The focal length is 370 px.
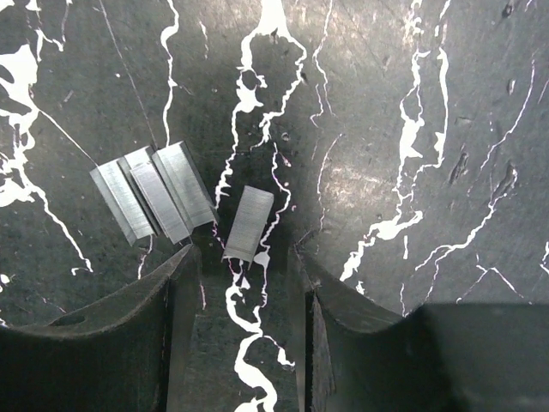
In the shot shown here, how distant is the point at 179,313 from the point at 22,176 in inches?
3.98

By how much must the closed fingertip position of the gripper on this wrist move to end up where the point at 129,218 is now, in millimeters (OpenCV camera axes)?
(-46, -14, 2)

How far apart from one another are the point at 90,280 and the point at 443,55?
0.177 metres

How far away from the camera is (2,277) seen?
0.558ft

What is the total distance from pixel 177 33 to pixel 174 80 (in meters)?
0.016

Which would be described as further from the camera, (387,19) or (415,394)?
(387,19)

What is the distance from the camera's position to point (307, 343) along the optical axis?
0.089 metres

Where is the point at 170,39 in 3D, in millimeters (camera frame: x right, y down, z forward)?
(-38, -61, 134)

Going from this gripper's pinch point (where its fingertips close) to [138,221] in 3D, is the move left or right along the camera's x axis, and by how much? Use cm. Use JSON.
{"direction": "left", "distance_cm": 4.3}

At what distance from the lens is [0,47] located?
13.4cm

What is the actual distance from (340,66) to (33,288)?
0.170 metres

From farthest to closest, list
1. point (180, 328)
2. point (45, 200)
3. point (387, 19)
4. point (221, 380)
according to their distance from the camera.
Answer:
point (221, 380)
point (45, 200)
point (387, 19)
point (180, 328)

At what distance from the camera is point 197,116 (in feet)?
0.474

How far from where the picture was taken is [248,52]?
0.137 m

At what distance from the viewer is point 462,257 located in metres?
0.168

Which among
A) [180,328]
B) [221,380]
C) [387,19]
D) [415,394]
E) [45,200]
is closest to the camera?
[415,394]

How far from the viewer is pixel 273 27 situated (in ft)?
0.439

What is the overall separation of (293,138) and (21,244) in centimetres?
13.1

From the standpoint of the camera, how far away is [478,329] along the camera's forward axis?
0.033 meters

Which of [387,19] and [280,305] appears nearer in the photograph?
[387,19]

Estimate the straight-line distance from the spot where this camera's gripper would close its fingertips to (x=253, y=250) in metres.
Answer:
0.018

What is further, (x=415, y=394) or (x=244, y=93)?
(x=244, y=93)

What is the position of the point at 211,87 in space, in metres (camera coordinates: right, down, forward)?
(-0.024, -0.045, 0.141)

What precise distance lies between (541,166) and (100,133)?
17.9cm

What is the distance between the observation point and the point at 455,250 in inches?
6.57

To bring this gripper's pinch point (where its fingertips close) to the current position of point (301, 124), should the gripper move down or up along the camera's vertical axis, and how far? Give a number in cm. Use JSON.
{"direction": "up", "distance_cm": 5.1}

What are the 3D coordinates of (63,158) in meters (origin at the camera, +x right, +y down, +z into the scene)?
(-0.087, -0.020, 0.150)
